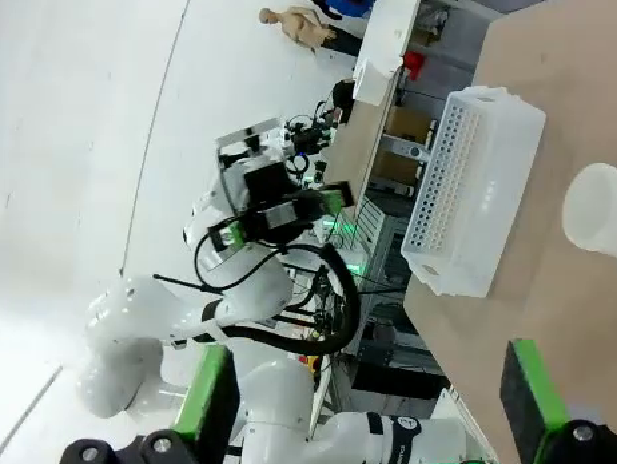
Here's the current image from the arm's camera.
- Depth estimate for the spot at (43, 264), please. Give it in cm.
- 468.8 centimeters
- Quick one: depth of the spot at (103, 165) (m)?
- 4.528 meters
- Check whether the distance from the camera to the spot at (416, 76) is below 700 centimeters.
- yes
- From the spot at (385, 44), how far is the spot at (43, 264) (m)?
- 4.387 meters
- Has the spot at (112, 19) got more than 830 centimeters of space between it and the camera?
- no
